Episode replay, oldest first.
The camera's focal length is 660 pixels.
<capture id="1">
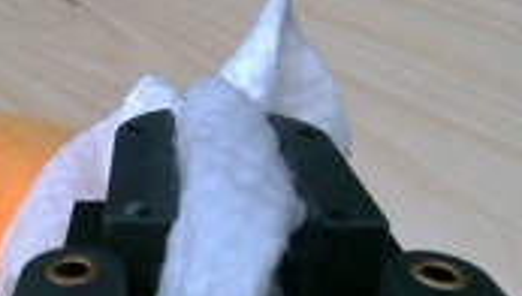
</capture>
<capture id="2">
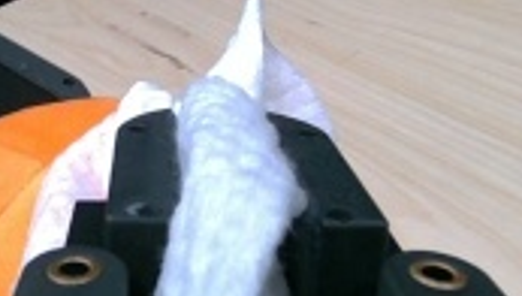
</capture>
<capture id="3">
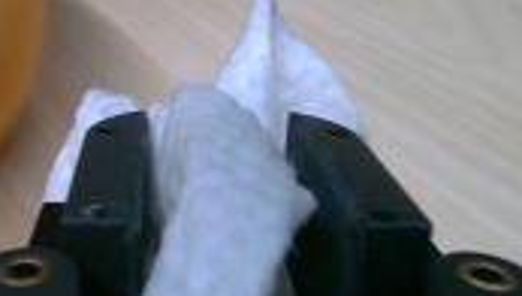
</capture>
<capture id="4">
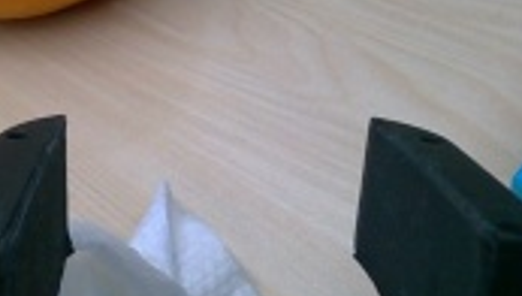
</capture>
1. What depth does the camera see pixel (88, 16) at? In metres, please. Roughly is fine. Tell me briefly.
Depth: 0.27 m.
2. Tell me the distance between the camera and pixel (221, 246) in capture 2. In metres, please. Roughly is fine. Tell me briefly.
0.07 m.
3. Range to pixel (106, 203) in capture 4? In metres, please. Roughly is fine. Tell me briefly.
Maybe 0.20 m.
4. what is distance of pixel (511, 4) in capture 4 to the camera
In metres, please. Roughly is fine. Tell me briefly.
About 0.25 m.
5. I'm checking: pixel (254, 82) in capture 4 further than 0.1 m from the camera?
Yes
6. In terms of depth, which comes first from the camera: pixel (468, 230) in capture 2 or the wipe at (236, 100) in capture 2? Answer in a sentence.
The wipe at (236, 100) in capture 2 is the nearer one.
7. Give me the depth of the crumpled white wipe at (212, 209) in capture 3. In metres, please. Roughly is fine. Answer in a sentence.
It's about 0.08 m away.
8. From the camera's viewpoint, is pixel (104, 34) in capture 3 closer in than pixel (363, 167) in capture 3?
No
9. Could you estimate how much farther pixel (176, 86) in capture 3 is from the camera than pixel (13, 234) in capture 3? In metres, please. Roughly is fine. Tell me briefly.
0.03 m behind.
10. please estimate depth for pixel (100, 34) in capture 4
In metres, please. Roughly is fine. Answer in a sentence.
It's 0.26 m away.
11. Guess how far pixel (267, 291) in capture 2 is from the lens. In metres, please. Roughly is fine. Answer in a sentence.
Pixel (267, 291) in capture 2 sits about 0.08 m away.
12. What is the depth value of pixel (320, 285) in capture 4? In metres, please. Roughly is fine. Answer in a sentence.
That's 0.18 m.
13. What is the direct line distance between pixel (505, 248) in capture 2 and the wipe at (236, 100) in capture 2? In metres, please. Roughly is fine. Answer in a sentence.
That's roughly 0.19 m.
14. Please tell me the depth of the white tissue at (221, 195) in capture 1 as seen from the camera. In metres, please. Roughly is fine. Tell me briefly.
Depth: 0.08 m.
